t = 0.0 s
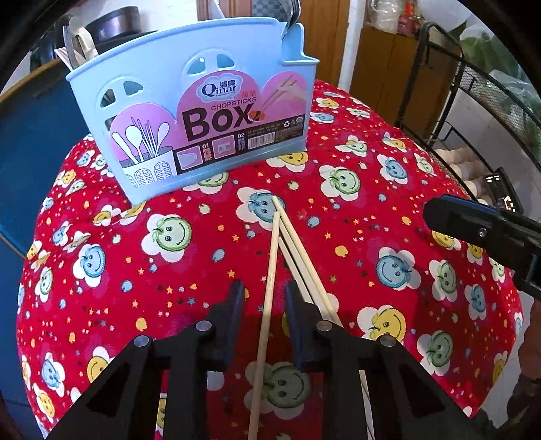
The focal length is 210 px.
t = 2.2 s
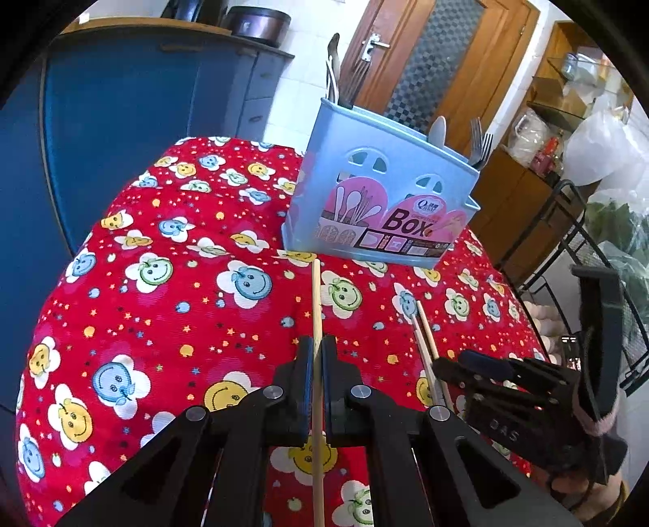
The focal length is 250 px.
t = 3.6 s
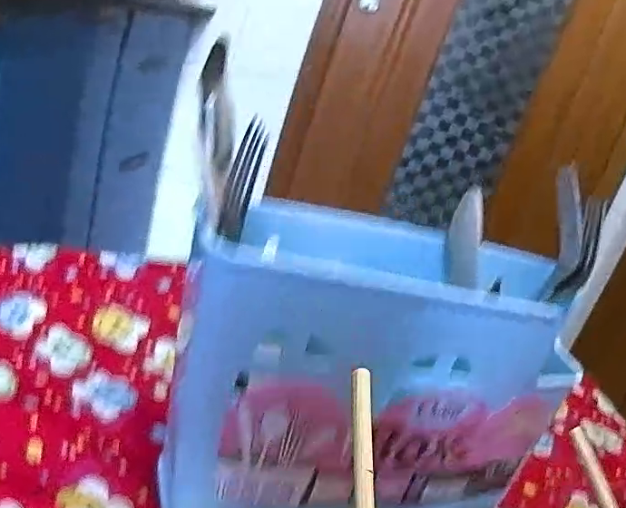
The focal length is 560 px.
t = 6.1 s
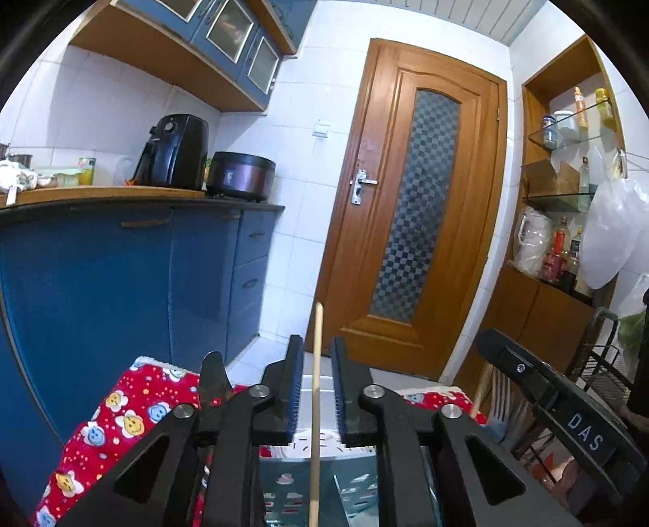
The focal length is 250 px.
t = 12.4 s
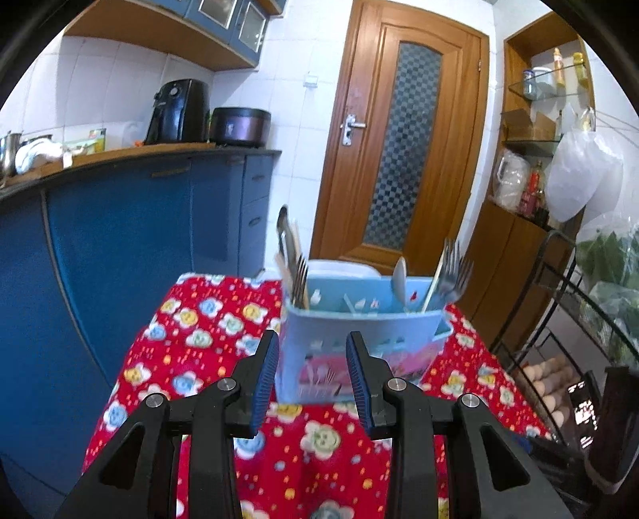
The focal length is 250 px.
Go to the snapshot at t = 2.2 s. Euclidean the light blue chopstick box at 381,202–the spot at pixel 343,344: 116 mm
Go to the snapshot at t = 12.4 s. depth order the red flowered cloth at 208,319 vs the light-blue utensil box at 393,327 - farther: The red flowered cloth
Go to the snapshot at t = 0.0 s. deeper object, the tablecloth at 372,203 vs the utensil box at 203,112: The tablecloth
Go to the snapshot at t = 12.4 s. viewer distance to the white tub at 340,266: 408 mm
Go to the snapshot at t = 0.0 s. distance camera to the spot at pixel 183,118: 119 mm
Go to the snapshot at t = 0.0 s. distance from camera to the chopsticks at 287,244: 141 mm
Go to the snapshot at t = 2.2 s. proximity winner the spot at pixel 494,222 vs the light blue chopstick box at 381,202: The light blue chopstick box at 381,202
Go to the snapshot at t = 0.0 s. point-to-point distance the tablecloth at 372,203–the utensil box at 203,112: 152 mm
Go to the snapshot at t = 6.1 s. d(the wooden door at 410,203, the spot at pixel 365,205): 229 mm
